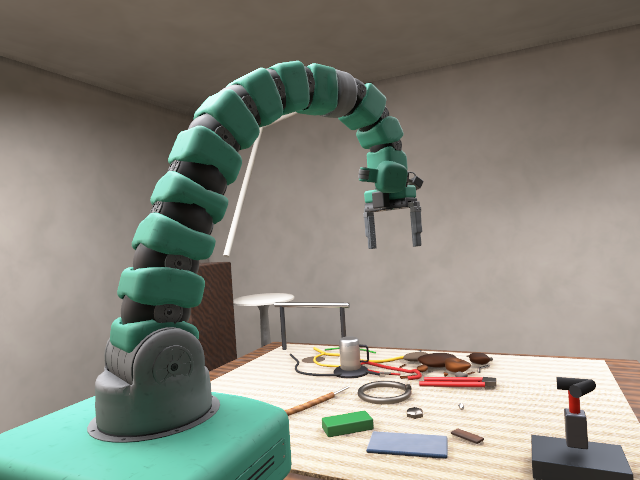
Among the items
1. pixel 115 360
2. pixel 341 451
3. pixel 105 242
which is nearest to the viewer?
pixel 115 360

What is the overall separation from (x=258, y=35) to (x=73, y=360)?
252.4cm

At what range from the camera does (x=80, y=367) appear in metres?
3.139

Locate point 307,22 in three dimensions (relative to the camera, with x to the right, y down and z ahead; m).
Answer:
(-0.073, -1.275, 2.593)

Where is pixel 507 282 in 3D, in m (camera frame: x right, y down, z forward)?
(1.396, 0.316, 3.292)

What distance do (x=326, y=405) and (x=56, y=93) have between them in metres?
2.885

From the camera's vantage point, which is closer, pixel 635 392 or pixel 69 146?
pixel 635 392

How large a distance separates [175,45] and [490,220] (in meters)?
2.503

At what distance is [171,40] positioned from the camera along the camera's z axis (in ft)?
8.891

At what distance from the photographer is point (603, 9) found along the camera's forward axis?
2.667 meters

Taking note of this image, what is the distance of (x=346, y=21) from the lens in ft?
8.567

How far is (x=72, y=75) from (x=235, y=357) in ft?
7.553

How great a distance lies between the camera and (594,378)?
169.8 centimetres

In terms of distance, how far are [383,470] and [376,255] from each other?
2638mm

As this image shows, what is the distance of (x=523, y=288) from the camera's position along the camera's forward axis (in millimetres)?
3248

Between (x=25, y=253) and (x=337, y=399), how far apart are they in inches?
92.31

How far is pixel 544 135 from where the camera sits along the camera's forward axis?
315.5cm

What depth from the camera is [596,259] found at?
3.047 m

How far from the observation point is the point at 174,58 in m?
2.974

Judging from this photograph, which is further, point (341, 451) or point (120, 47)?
point (120, 47)

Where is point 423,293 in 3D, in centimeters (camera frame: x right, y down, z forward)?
(83.3, 43.1, 356.1)

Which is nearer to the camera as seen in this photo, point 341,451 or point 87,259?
point 341,451

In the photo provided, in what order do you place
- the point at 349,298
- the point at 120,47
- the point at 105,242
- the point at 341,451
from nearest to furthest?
the point at 341,451 → the point at 120,47 → the point at 105,242 → the point at 349,298
